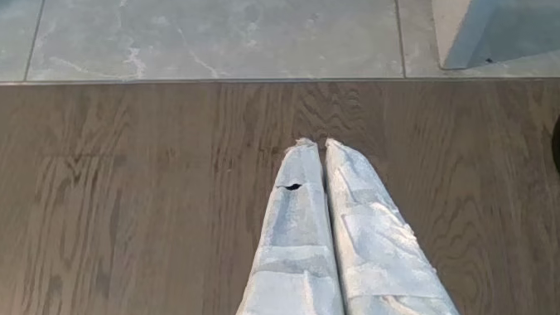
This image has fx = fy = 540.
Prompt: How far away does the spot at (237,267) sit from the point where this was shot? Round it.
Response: 73 centimeters

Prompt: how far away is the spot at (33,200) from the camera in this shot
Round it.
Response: 77 centimeters

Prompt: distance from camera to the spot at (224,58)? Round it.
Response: 88 centimeters

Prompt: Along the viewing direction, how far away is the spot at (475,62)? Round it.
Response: 87 centimeters

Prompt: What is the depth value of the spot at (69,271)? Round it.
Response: 73 centimeters

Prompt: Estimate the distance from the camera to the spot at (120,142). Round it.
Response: 81 centimeters

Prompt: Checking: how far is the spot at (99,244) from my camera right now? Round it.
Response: 74 centimeters

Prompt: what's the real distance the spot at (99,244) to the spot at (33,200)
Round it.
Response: 13 centimeters

